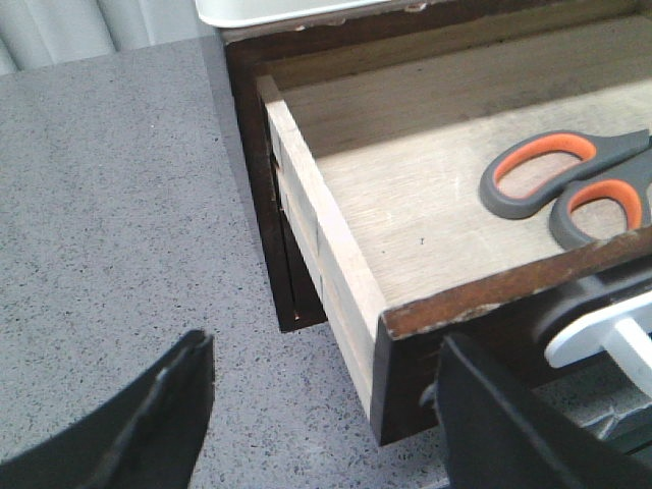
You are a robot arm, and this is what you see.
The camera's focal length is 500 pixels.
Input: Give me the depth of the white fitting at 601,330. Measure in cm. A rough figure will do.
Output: 16 cm, roughly.
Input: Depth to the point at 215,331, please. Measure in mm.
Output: It's roughly 352 mm from the lens.
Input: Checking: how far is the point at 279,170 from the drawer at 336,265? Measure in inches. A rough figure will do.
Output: 3 in
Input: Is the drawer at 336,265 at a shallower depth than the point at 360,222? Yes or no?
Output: yes
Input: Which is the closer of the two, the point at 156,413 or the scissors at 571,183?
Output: Should be the point at 156,413.
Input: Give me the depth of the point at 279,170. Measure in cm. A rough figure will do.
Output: I'd say 25 cm.
